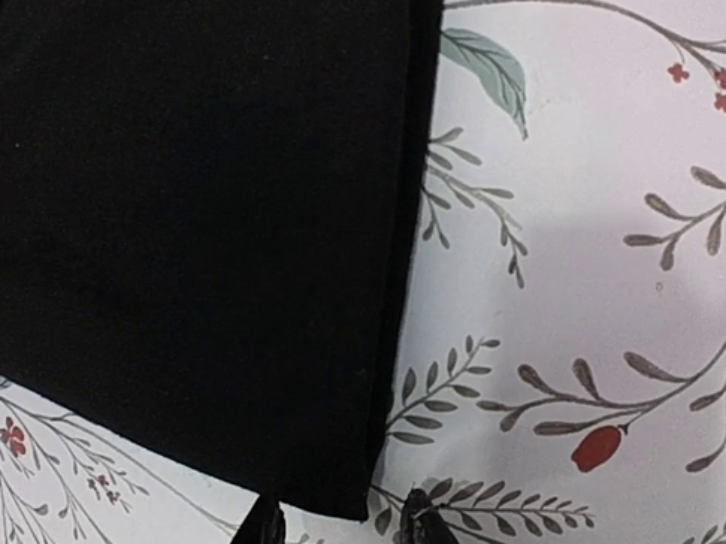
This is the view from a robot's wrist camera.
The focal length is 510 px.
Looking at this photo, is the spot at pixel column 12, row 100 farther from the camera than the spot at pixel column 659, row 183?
Yes

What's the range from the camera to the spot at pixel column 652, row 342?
0.086 m

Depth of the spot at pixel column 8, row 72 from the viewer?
0.108 m

